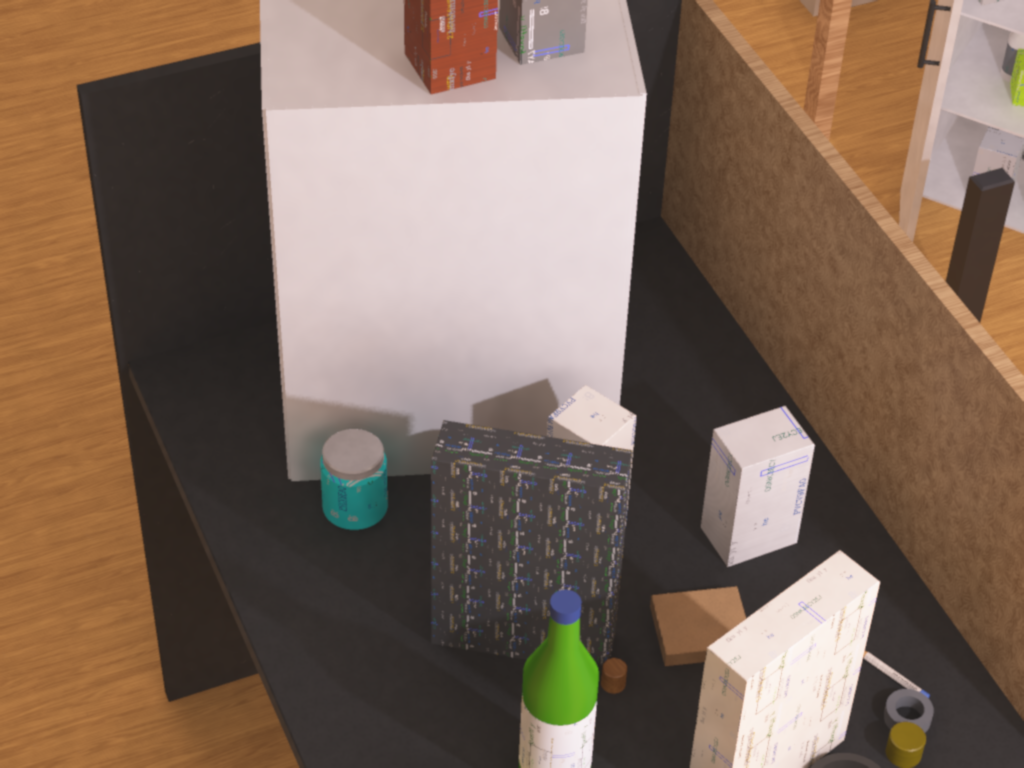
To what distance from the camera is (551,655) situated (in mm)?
2162

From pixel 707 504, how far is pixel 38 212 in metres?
1.896

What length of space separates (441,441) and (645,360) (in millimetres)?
584

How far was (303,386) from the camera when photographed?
251.4 cm

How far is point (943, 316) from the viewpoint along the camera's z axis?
232.9 cm

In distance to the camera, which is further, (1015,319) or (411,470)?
(1015,319)

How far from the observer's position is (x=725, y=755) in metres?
2.201

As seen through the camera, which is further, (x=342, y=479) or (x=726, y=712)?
(x=342, y=479)

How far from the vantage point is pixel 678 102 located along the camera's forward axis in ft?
9.264

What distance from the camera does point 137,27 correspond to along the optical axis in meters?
4.432

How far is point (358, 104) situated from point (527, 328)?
374 mm

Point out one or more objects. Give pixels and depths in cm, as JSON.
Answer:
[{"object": "box", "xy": [756, 485], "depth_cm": 246.2}, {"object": "jar", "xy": [354, 479], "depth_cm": 251.0}]

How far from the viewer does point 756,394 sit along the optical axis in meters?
2.748

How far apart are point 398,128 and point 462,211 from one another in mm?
135

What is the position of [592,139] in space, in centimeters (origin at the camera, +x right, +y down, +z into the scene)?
(8.4, -25.6, 229.3)

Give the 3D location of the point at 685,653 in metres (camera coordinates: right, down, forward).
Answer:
(0.193, 0.299, 2.435)

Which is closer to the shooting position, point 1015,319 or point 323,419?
point 323,419

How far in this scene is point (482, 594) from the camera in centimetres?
238.1
